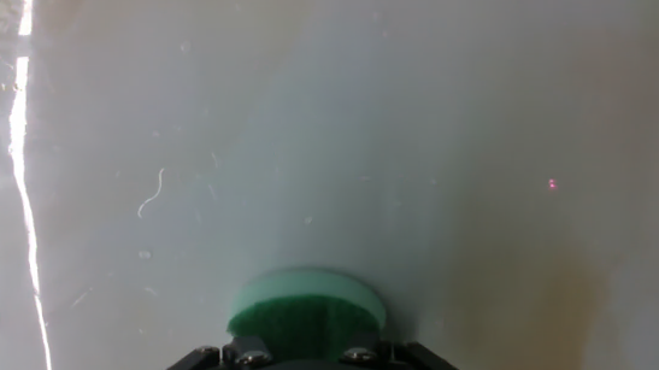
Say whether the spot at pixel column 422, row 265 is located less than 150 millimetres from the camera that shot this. no
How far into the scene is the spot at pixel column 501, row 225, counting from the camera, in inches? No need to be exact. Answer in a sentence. Along the camera's viewing axis, the spot at pixel column 501, row 225 is 10 inches out.
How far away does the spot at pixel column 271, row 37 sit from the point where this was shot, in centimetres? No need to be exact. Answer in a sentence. Measured from the camera, the spot at pixel column 271, row 37 is 25 centimetres away.
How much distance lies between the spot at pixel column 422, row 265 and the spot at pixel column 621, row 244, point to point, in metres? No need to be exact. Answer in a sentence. Between the spot at pixel column 422, row 265 and the spot at pixel column 621, row 244, the distance is 0.09 metres.
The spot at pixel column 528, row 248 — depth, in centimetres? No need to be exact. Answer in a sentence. The spot at pixel column 528, row 248 has a depth from the camera of 26 centimetres.
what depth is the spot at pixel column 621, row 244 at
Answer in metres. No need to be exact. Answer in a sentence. From where the picture was taken, the spot at pixel column 621, row 244 is about 0.26 metres away.
